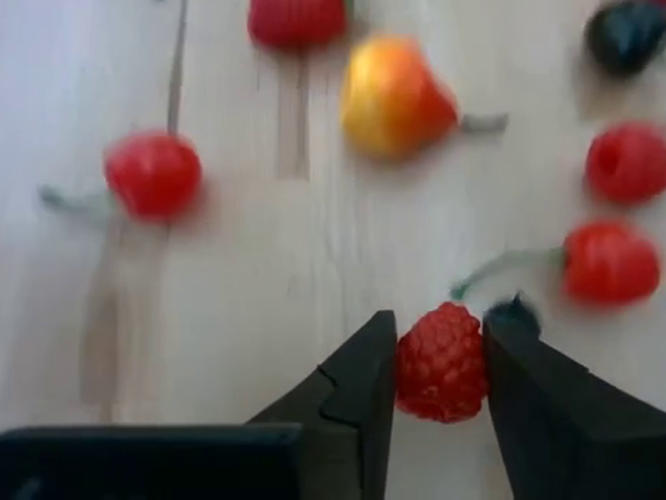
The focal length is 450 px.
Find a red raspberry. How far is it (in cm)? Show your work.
Location: (439, 363)
Opposite edges: (441, 304), (441, 422)
Size in pixels = 422 - 304 = 118 px
True size ≈ 2.5 cm
Distance = focal length · true size / size in pixels = 450 · 2.5 / 118 = 9.5 cm
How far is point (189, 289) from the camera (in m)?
0.126
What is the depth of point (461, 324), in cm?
9.8
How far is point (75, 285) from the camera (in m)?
0.126
